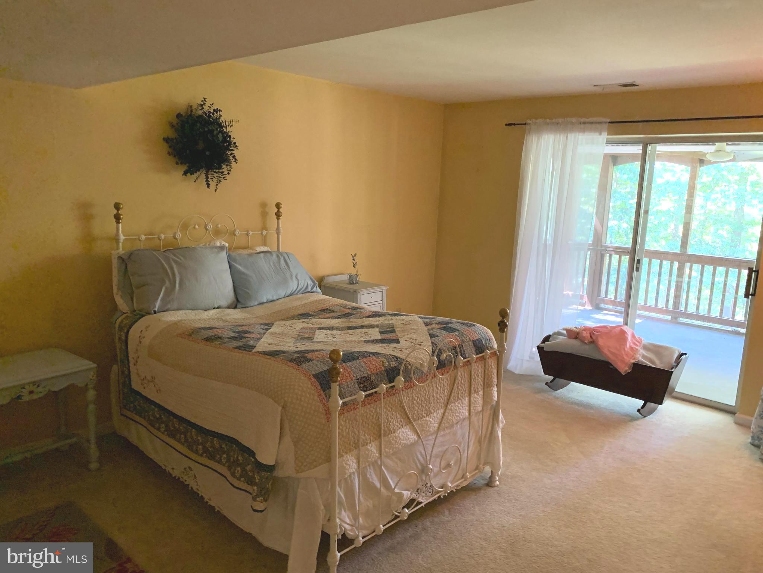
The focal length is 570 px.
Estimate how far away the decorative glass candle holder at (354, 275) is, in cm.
491.2
